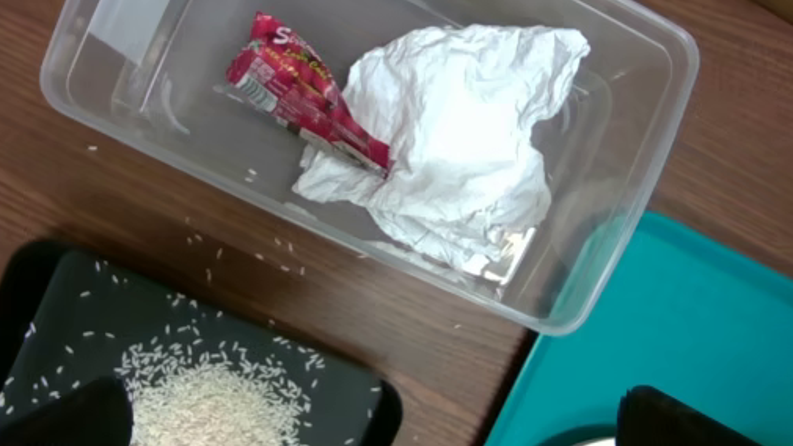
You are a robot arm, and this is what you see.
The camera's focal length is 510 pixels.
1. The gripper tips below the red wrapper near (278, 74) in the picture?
yes
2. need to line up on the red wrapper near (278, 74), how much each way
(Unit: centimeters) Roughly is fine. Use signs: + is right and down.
-7, -1
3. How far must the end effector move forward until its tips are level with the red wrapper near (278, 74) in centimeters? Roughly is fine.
29
